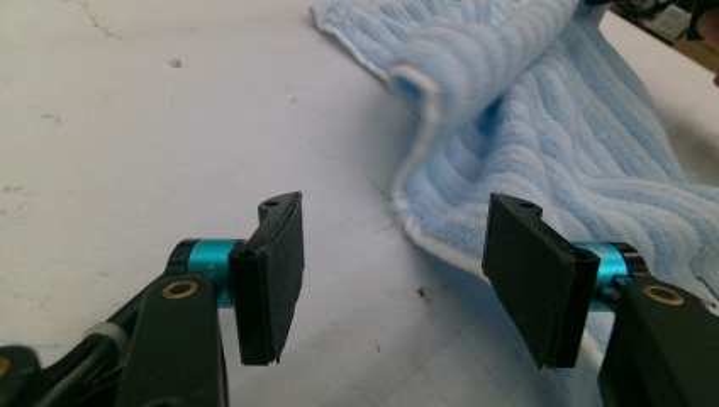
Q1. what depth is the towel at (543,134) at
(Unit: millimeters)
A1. 190 millimeters.

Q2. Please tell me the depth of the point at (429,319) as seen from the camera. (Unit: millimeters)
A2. 129 millimeters.

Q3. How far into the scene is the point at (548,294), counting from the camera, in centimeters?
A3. 7.4 centimeters.

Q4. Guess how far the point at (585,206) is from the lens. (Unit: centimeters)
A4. 16.7 centimeters.

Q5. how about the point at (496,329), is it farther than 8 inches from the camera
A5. No.

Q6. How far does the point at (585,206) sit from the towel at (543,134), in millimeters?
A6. 44 millimeters.

